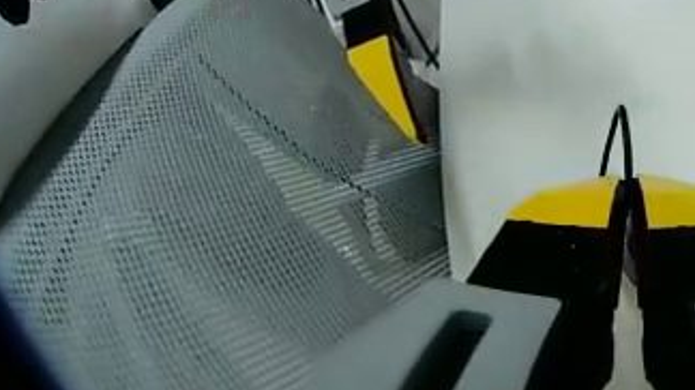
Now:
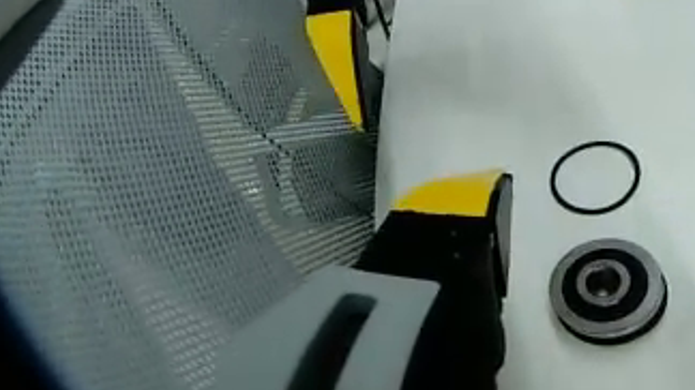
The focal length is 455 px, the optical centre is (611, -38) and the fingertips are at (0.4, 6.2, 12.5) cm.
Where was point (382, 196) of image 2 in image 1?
[452, 200]
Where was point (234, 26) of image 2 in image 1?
[284, 72]
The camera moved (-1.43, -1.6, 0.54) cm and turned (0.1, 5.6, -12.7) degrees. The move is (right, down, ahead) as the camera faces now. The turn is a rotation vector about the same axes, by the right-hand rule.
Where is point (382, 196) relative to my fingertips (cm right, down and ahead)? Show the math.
Same point in image 1: (452, 200)
Lens distortion: too large to triangulate
Depth ≈ 20.0 cm
Right of the camera ≈ -12.4 cm
Down from the camera ≈ 12.7 cm
Offset = (right, down, depth) - fingertips = (-12.4, 12.7, 20.0) - (0.4, 6.2, 12.5) = (-12.8, 6.5, 7.5) cm
Is that point where the fingertips would close? no
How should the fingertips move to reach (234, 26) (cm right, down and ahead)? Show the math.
Same point in image 1: (284, 72)
Lens distortion: too large to triangulate
Depth ≈ 19.4 cm
Right of the camera ≈ -21.8 cm
Down from the camera ≈ 3.7 cm
Offset = (right, down, depth) - fingertips = (-21.8, 3.7, 19.4) - (0.4, 6.2, 12.5) = (-22.2, -2.5, 6.9) cm
Is that point where the fingertips would close? no
